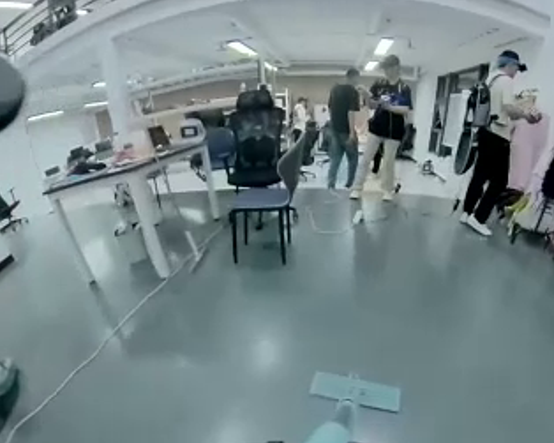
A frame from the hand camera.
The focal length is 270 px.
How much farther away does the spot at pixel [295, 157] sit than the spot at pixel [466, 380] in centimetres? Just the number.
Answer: 70.0
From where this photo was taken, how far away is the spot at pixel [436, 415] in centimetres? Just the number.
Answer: 67.9
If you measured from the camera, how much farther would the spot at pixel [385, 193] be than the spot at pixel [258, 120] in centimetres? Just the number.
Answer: 61.2
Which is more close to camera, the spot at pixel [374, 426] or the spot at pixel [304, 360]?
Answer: spot at pixel [374, 426]
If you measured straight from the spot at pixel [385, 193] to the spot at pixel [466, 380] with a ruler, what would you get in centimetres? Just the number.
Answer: 254.9
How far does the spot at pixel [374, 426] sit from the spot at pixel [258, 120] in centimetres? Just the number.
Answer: 244.5
